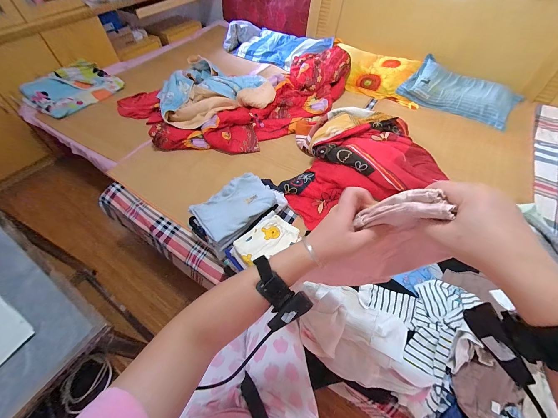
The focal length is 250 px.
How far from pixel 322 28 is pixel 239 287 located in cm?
231.8

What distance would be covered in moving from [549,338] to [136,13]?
2.537 meters

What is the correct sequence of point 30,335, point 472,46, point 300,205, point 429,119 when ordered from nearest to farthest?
point 30,335 → point 300,205 → point 429,119 → point 472,46

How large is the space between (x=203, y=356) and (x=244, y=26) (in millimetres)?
2373

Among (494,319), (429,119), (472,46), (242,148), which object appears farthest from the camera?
(472,46)

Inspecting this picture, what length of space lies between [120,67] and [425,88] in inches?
85.20

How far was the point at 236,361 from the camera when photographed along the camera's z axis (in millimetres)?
619

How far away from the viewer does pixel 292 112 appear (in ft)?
4.763

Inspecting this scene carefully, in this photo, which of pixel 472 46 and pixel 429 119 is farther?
pixel 472 46

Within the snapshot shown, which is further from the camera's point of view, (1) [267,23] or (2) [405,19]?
(1) [267,23]

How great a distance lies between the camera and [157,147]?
50.98 inches

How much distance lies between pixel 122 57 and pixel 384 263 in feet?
7.494

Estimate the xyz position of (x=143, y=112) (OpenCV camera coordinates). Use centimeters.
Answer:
(-86.8, -61.9, 157.7)

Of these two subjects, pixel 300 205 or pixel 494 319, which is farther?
pixel 300 205

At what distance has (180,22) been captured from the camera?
2131mm

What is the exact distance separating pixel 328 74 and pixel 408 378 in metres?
1.548

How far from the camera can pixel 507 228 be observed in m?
0.226

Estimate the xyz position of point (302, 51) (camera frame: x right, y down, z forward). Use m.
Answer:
(0.172, -1.173, 1.832)

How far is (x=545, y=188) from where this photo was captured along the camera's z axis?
113.6 centimetres

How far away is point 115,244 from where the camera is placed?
4.640 feet

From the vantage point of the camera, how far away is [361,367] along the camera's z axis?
0.665 metres

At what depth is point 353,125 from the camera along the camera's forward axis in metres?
1.156

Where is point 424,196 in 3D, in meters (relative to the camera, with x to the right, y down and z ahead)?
(0.168, -0.015, 0.284)
